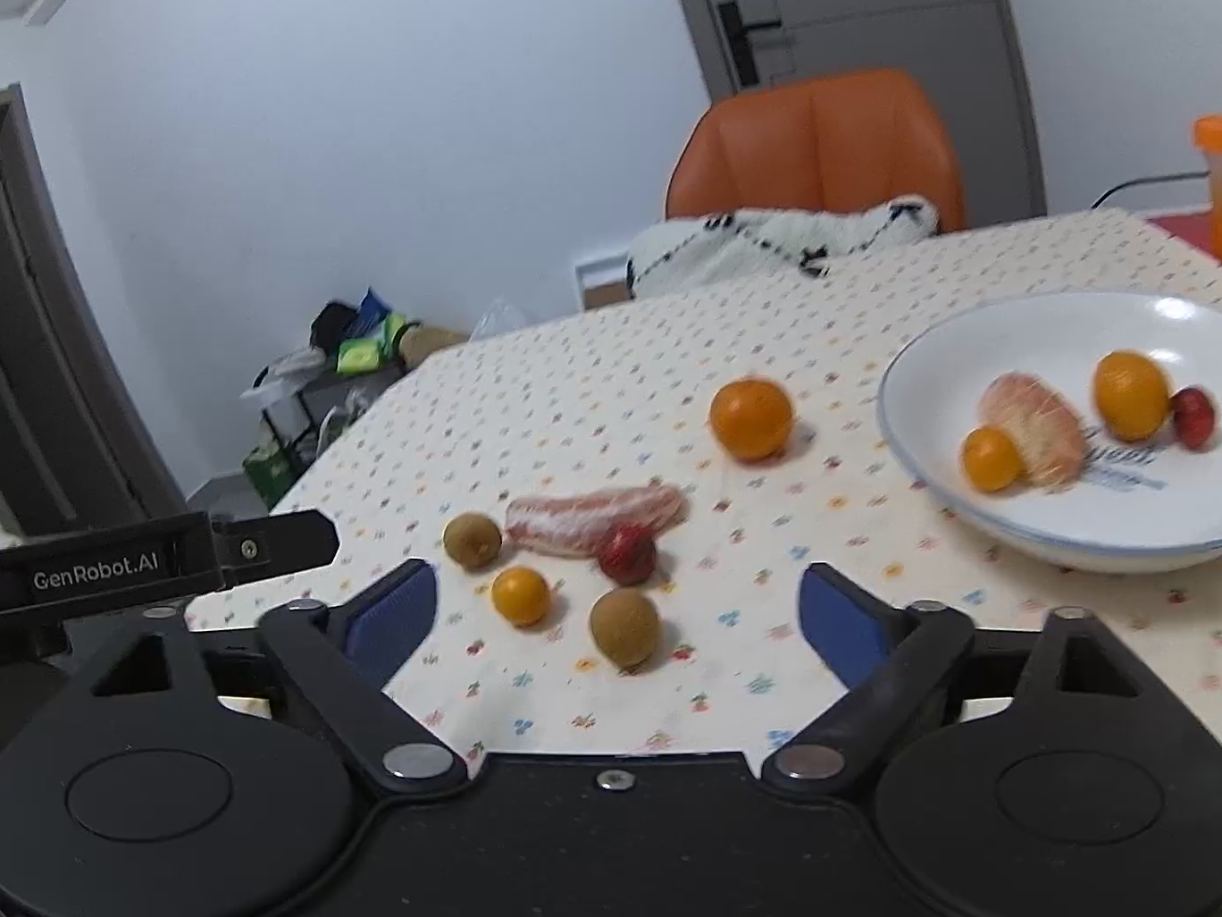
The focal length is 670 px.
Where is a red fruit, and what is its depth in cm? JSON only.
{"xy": [624, 552], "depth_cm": 25.8}
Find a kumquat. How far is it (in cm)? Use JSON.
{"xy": [521, 597], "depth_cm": 25.4}
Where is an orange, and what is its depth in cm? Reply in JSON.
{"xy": [751, 420], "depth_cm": 30.6}
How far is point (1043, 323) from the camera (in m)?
0.289
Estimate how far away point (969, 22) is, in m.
1.362
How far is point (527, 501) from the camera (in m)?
0.322
